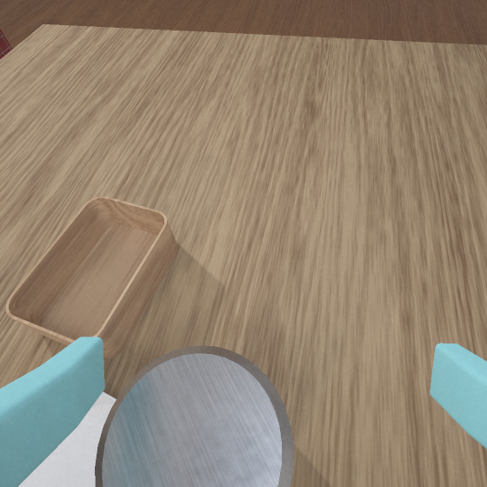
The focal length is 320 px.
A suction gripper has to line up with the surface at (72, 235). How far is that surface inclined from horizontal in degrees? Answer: 90 deg
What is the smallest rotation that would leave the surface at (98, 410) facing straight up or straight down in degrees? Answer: 32 deg
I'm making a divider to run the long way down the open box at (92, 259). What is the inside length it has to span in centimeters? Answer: 11.3 cm
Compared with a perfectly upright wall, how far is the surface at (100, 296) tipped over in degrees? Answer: 90 deg
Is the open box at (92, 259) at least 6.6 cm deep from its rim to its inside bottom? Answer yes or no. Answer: no
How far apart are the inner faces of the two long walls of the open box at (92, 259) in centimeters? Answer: 7.5 cm
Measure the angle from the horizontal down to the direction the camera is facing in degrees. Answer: 56 deg
